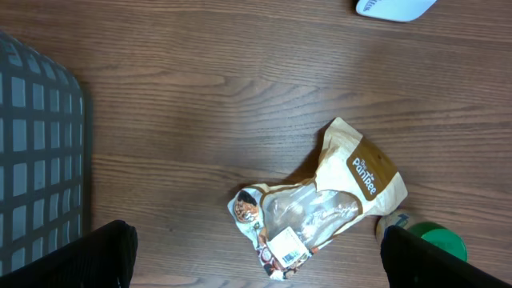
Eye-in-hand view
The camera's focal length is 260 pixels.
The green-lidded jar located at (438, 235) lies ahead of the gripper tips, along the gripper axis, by 14.8 cm.
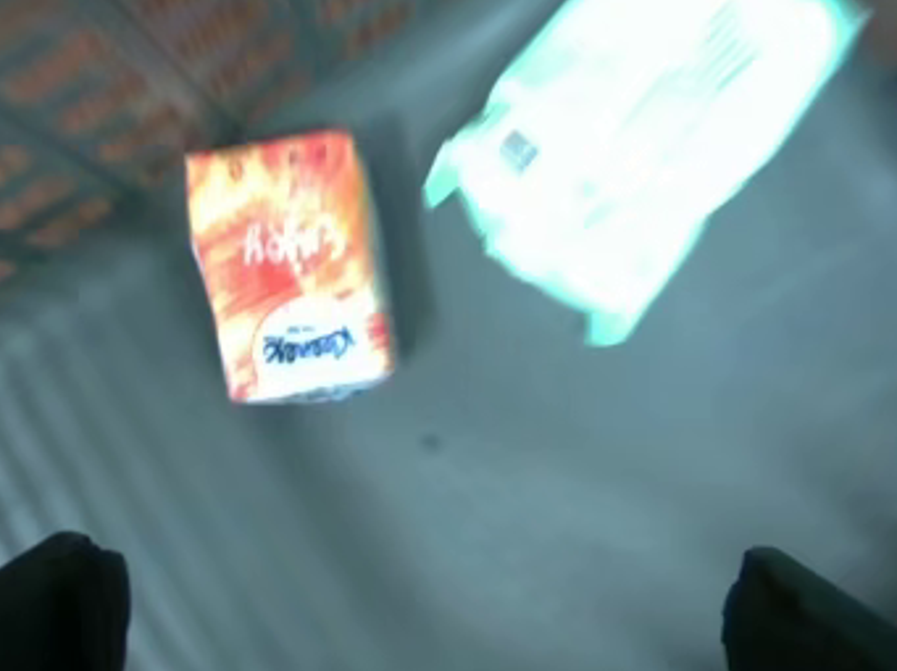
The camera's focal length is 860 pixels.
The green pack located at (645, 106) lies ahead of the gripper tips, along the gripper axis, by 18.0 cm.
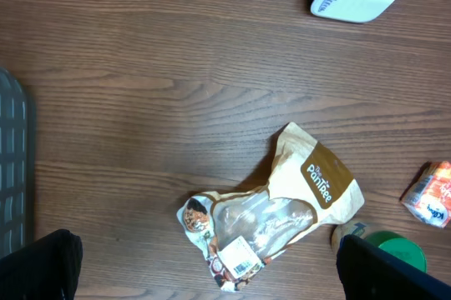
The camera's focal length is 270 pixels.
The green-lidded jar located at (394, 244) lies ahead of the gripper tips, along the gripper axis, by 14.9 cm.
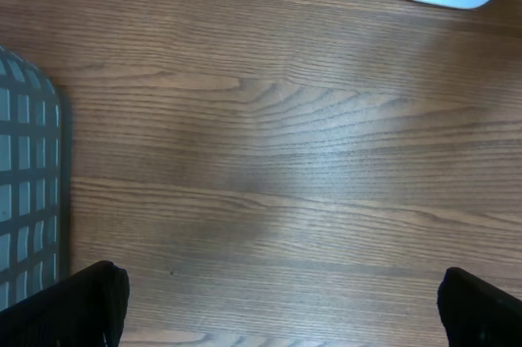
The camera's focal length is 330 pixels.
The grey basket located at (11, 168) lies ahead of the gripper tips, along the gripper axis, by 14.2 cm.
